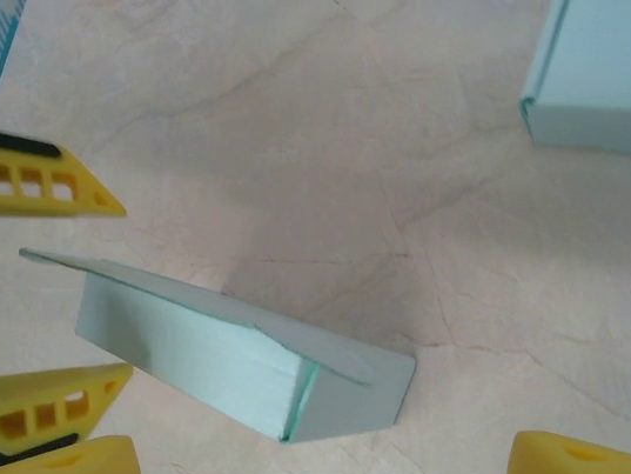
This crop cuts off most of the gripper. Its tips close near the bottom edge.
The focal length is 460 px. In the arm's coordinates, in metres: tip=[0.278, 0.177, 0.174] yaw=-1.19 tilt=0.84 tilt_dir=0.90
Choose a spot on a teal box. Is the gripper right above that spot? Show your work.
Teal box: pixel (610, 82)
Going straight down, the gripper lands at: (480, 420)
Gap right in the image ≈ 0.075 m
Gap up in the image ≈ 0.139 m
Image right, in the arm's axes = (cos(yaw), sin(yaw)) = (cos(-1.19), sin(-1.19)) = (0.372, -0.928)
Image up, in the arm's axes = (-sin(yaw), cos(yaw)) = (0.928, 0.372)
Move = gap right × image right + gap up × image up = 0.075 × (0.372, -0.928) + 0.139 × (0.928, 0.372) = (0.157, -0.018) m
Target = tip + move = (0.278, 0.177) + (0.157, -0.018) = (0.435, 0.159) m
Length of the move = √(0.157² + (-0.018)²) = 0.158 m
Lined up (within 0.02 m)? 0.158 ≥ 0.02, so no
